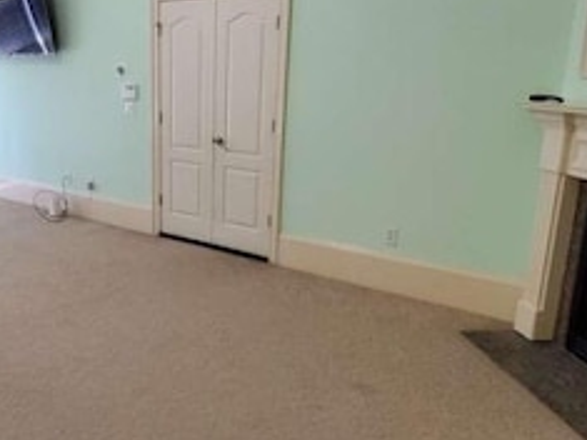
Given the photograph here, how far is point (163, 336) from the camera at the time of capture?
3.18 m

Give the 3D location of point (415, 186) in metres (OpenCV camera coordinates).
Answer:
(0.71, -0.21, 3.97)

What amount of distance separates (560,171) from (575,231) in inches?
13.4

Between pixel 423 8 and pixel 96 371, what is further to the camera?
pixel 423 8

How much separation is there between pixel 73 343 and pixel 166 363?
0.57 metres

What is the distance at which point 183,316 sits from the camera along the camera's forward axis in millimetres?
3475

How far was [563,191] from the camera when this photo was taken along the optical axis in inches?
134

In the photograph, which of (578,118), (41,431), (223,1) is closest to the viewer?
(41,431)

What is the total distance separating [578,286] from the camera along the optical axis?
345 cm

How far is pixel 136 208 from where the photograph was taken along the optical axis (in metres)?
5.32

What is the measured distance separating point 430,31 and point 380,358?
1983 mm

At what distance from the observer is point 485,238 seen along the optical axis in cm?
380

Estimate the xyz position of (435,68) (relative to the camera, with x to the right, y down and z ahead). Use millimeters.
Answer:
(784, -905, 3784)

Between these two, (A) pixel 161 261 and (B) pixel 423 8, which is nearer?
(B) pixel 423 8

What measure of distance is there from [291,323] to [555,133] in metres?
1.72

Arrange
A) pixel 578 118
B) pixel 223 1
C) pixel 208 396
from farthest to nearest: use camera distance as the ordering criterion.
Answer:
pixel 223 1
pixel 578 118
pixel 208 396

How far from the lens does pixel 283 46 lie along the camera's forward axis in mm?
4250

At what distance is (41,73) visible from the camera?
5712 millimetres

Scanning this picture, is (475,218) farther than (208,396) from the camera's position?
Yes

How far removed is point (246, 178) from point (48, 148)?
2571 mm

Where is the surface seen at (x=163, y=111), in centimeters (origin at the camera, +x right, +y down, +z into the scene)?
(-120, -95, 497)

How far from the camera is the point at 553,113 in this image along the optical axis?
3.30 m

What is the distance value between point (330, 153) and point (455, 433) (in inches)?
86.7
